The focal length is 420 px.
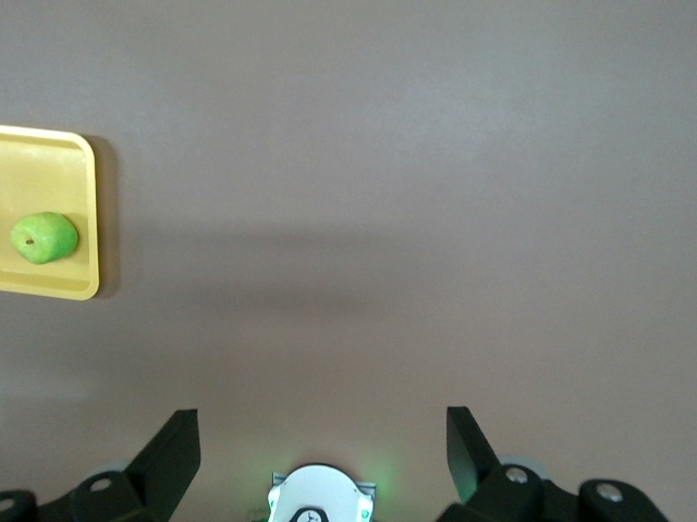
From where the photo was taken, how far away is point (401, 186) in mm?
622

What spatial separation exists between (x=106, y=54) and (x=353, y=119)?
1.241ft

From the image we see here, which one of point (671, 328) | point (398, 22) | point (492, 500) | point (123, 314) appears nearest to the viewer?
point (492, 500)

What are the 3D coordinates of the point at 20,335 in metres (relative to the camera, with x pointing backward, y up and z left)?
(-0.745, -0.130, 0.590)

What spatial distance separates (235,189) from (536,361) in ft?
1.784

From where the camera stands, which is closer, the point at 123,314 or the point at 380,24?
the point at 380,24

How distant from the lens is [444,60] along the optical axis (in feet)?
1.889

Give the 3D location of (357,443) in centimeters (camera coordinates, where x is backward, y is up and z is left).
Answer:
(-73.3, -31.5, -1.2)

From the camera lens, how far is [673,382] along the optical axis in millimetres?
654

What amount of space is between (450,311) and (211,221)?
40.0 cm

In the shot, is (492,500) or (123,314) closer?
(492,500)

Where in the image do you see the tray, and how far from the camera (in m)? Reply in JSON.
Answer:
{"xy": [48, 175], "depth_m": 0.664}

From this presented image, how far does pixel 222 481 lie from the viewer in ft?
2.555

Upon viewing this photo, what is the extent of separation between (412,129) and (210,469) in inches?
27.24

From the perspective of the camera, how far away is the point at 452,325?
2.185ft

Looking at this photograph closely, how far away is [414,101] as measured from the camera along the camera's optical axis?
1.944 ft

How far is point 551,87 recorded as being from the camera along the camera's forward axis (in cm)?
57.2

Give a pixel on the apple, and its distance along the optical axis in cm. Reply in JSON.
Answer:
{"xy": [44, 236], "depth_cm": 61.8}

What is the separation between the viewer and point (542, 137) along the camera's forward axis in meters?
0.588
